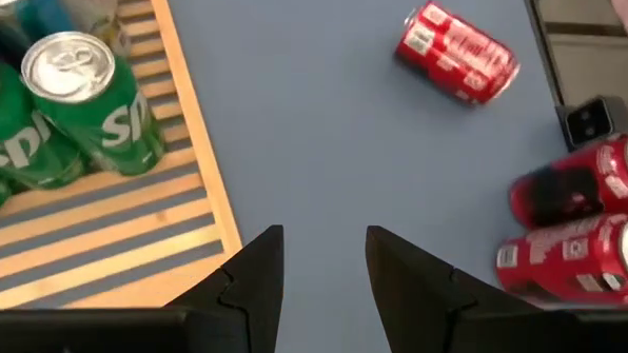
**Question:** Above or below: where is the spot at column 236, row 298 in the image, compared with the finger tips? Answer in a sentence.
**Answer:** The spot at column 236, row 298 appears below the finger tips in the image.

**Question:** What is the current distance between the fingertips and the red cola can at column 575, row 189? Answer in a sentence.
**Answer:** Distance from the claw tips to the red cola can at column 575, row 189 is estimated at 11.2 in.

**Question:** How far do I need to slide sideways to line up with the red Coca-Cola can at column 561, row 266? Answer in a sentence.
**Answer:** Centering the tool tip on the red Coca-Cola can at column 561, row 266 calls for a sideways translation of 7.6 in to the right.

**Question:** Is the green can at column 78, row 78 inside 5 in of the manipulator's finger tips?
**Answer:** No

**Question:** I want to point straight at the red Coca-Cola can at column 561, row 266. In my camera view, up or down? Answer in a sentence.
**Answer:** In image space, the end effector points at the red Coca-Cola can at column 561, row 266 after moving down.

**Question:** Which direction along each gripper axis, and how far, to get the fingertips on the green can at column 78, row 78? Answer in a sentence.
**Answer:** In the gripper frame, the offset from the fingertips to the green can at column 78, row 78 is 5.8 in to the left, 1.7 in up and 4.9 in forward.

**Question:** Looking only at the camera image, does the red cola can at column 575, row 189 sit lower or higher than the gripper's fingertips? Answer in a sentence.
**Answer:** In the camera image, the red cola can at column 575, row 189 appears higher than the gripper's fingertips.

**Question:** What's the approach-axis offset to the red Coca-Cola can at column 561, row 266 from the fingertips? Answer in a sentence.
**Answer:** The axial distance from the jaws to the red Coca-Cola can at column 561, row 266 is 4.9 in.

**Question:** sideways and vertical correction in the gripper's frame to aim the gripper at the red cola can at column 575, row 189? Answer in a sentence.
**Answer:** Aligning the claw with the red cola can at column 575, row 189 in the end effector's frame takes 8.8 in to the right and 1.9 in down.

